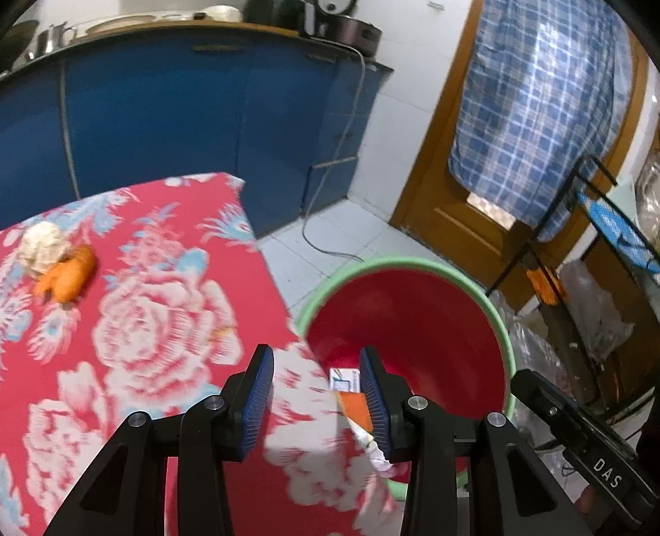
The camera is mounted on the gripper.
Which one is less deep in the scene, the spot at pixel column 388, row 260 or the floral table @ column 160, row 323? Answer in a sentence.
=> The spot at pixel column 388, row 260 and the floral table @ column 160, row 323 differ in depth, and the closer of them is the floral table @ column 160, row 323.
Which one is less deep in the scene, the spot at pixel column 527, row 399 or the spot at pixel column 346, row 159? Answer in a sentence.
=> The spot at pixel column 527, row 399 and the spot at pixel column 346, row 159 differ in depth, and the closer of them is the spot at pixel column 527, row 399.
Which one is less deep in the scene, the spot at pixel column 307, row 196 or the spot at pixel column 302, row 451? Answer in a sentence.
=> The spot at pixel column 307, row 196 and the spot at pixel column 302, row 451 differ in depth, and the closer of them is the spot at pixel column 302, row 451.
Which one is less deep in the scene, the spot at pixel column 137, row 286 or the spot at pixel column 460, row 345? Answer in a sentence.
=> The spot at pixel column 137, row 286 and the spot at pixel column 460, row 345 differ in depth, and the closer of them is the spot at pixel column 137, row 286.
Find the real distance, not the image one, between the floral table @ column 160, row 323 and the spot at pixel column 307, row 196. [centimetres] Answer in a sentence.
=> The floral table @ column 160, row 323 and the spot at pixel column 307, row 196 are 106.1 cm apart.
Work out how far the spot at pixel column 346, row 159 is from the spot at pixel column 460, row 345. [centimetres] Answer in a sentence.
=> The straight-line distance between the spot at pixel column 346, row 159 and the spot at pixel column 460, row 345 is 112.7 cm.
